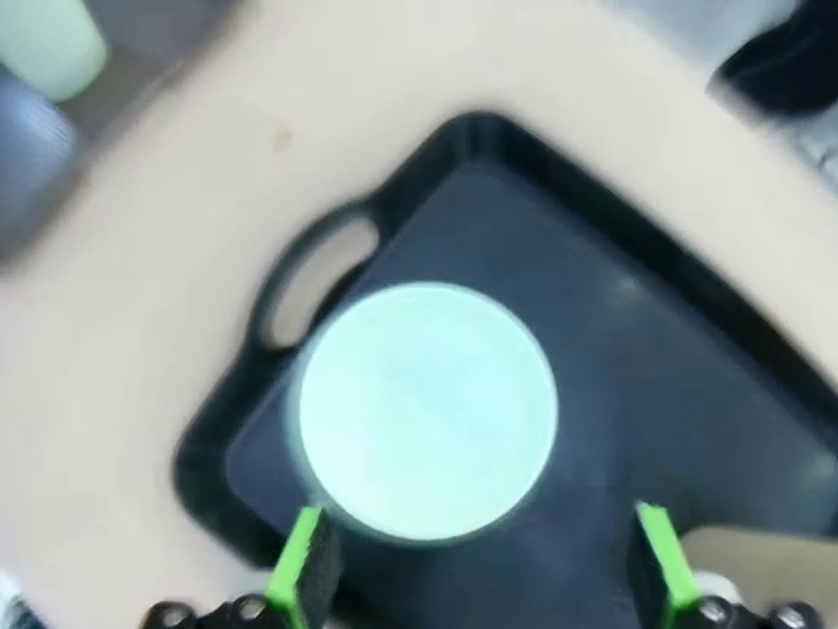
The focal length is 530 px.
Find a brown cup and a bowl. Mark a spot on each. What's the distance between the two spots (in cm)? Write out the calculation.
Brown cup: pixel (825, 572), depth ≈ 16.1 cm
Bowl: pixel (427, 411), depth ≈ 23.9 cm
Offset in the image plane ≈ 16.5 cm
Depth offset = 23.9 − 16.1 = 7.8 cm
Total distance = √(offset in the image plane² + depth offset²) = √(16.5² + 7.8²) = 18.3 cm
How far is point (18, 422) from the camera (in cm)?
25.6
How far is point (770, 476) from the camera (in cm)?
30.7
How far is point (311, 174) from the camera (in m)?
0.296
